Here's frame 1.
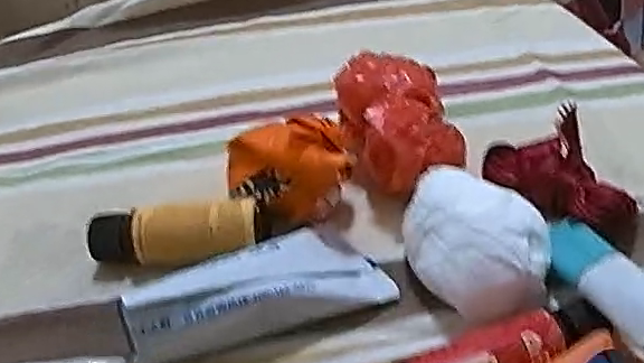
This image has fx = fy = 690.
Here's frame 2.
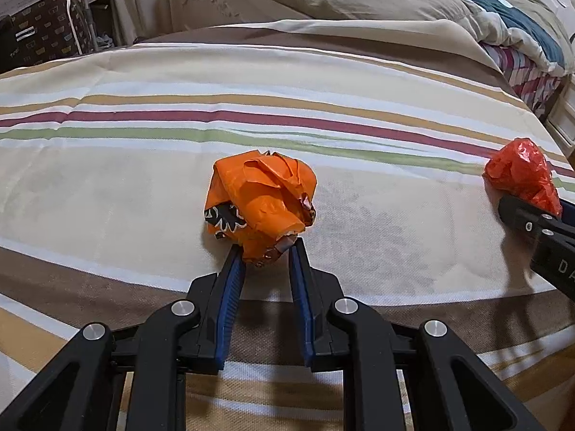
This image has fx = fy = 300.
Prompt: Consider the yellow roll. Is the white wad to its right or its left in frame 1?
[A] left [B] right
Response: B

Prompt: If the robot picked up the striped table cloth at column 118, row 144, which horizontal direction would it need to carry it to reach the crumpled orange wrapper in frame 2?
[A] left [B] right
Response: B

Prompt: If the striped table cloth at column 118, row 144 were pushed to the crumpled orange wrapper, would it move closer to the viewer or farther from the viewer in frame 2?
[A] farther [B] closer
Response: B

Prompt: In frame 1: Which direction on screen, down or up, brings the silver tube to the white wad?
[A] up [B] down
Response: A

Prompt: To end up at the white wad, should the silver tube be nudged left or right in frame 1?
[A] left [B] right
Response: B

